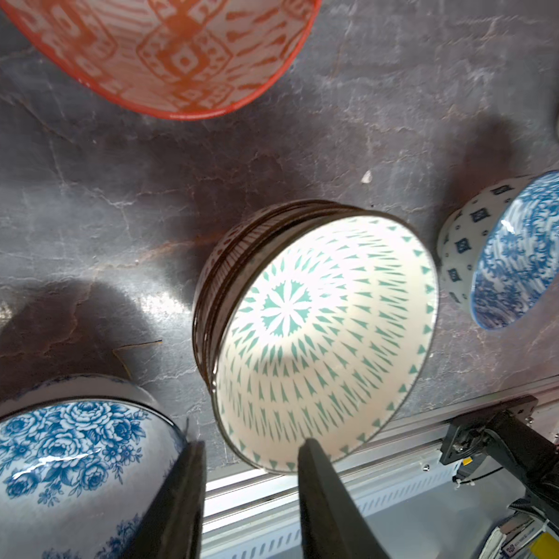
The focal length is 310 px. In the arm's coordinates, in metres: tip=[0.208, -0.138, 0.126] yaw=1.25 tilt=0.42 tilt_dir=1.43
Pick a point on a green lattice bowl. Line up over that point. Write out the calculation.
Green lattice bowl: at (321, 333)
Spot straight below the gripper: (222, 395)
Gap right in the picture ≈ 0.077 m
Gap up in the picture ≈ -0.020 m (measured parallel to the ground, though from here the point appears above the landing spot)
Picture right, in the arm's axes = (cos(yaw), sin(yaw)) = (cos(1.25), sin(1.25)) = (0.315, 0.949)
Picture up, in the arm's axes = (-sin(yaw), cos(yaw)) = (-0.949, 0.315)
Move = gap right × picture right + gap up × picture up = 0.077 × (0.315, 0.949) + (-0.020) × (-0.949, 0.315) = (0.043, 0.067) m
Goal = tip + move = (0.208, -0.138) + (0.043, 0.067) = (0.251, -0.071) m
Length of the move = √(0.043² + 0.067²) = 0.080 m
Lined up before moving (within 0.02 m)? 0.080 ≥ 0.02, so no
